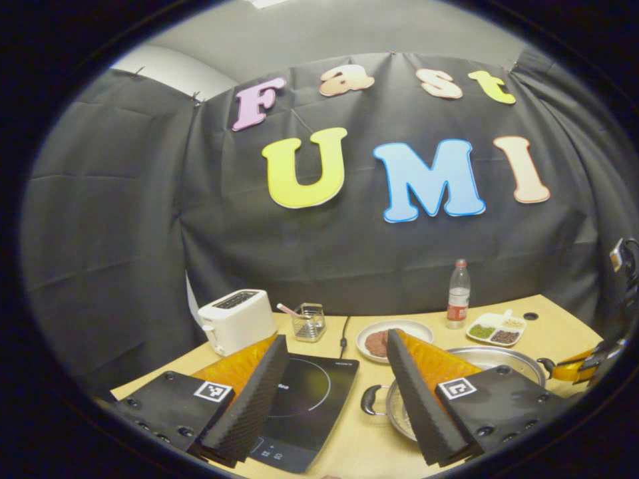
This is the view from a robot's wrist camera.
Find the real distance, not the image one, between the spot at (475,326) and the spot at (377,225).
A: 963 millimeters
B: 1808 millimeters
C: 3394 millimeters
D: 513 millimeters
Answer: D
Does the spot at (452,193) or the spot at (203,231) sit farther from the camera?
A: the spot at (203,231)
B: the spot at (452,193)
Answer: A
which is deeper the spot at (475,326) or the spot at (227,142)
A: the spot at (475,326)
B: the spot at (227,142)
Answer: B
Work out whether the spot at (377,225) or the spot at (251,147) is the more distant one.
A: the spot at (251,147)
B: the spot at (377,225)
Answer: A
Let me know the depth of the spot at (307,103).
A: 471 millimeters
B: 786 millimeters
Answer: B
